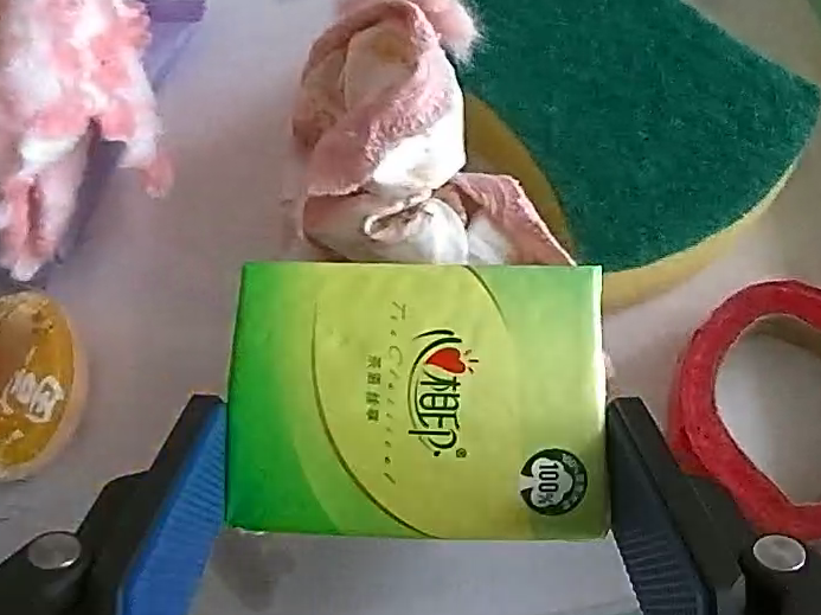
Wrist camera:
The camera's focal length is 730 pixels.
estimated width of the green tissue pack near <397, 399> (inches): 2.4
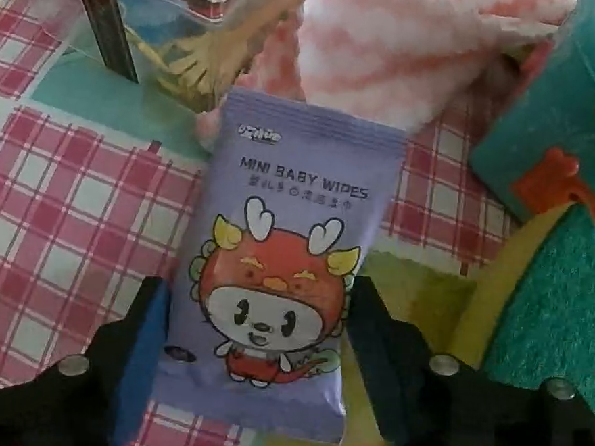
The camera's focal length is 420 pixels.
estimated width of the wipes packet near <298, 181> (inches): 2.0
